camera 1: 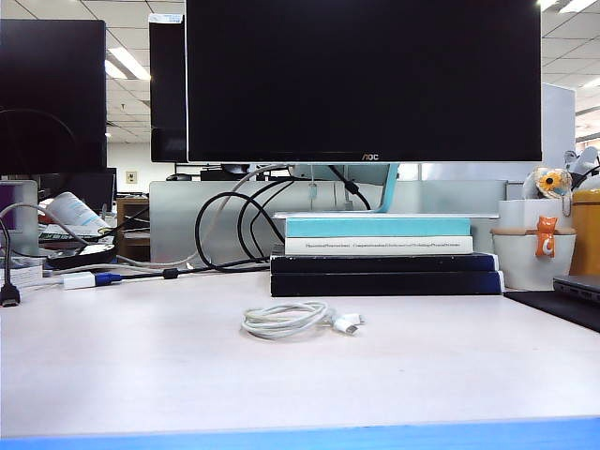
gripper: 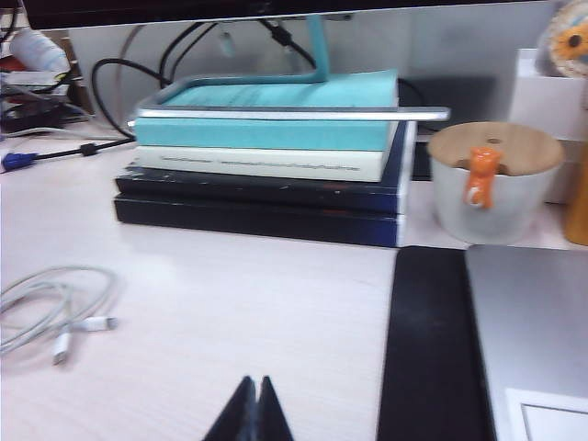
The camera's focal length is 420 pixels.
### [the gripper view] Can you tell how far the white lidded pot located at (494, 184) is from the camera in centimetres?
31.8 cm

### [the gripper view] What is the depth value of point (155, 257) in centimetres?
38.3 cm

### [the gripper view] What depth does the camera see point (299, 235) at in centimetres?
39.0 cm

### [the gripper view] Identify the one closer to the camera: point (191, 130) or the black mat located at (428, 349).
the black mat located at (428, 349)

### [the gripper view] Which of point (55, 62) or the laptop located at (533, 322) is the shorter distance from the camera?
the laptop located at (533, 322)

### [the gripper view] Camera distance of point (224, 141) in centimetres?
40.6 cm

